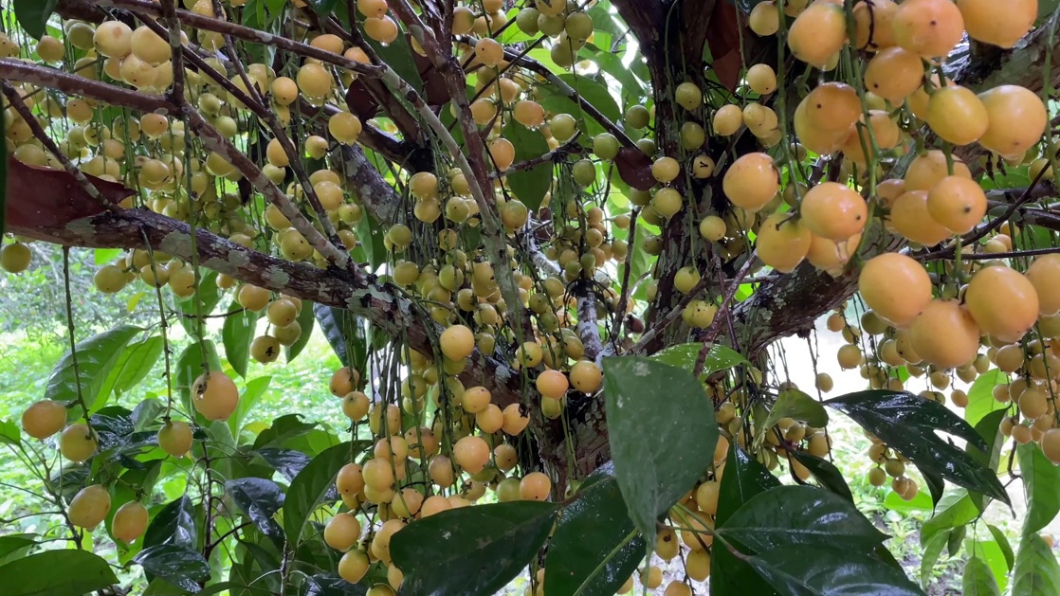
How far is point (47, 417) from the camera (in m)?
0.67
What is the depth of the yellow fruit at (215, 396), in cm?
60.7
